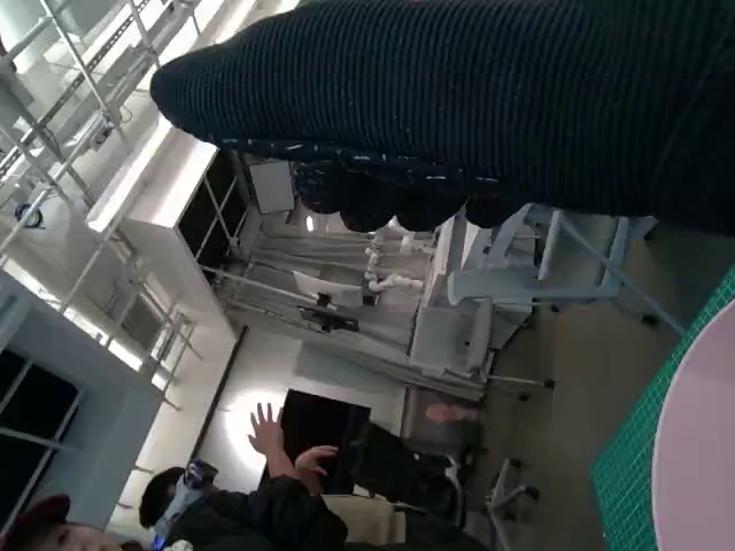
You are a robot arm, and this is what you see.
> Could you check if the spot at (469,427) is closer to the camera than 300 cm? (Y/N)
N.
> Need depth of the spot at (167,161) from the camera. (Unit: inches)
128.3 in from the camera.
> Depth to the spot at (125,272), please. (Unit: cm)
The spot at (125,272) sits about 319.5 cm away.
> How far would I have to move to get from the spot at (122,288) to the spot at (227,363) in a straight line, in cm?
Looks like 144.2 cm.
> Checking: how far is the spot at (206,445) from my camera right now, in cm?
Somewhere near 412.7 cm.
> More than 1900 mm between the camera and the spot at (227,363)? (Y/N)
Y.
